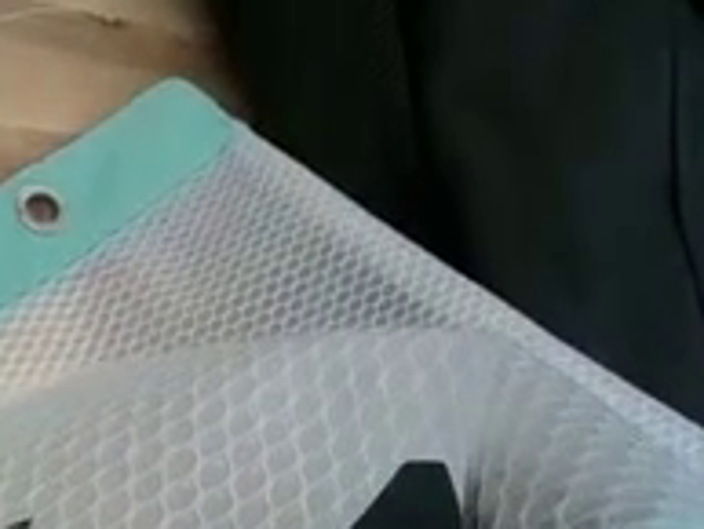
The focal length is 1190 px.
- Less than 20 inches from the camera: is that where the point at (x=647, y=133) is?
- yes
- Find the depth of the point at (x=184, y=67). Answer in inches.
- approximately 15.5 inches
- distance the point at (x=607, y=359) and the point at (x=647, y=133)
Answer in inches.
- approximately 3.7 inches
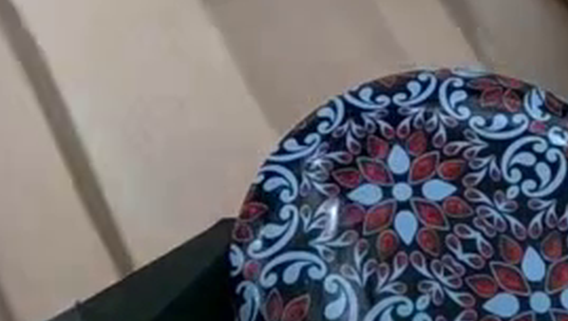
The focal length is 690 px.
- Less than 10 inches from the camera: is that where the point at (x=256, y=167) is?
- yes
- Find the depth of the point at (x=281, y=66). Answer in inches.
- approximately 7.7 inches
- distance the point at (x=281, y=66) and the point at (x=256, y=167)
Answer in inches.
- approximately 1.2 inches
